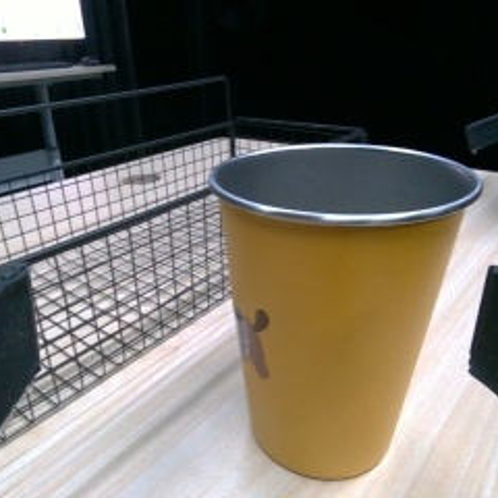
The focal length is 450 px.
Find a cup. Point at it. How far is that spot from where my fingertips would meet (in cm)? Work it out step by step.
Where the fingertips would meet: pixel (252, 279), depth ≈ 11.4 cm
Cup: pixel (339, 312), depth ≈ 12.9 cm
Ahead = object depth - fingertip depth = 12.9 - 11.4 = 1.5 cm
Right of the fingertips ≈ 2.6 cm
Down from the fingertips ≈ 1.1 cm
Distance = sqrt(ahead^2 + right^2 + down^2) = sqrt(1.5^2 + 2.6^2 + 1.1^2) = 3.2 cm
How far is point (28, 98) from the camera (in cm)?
210.0
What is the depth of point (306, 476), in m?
0.17
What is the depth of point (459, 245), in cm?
34.9
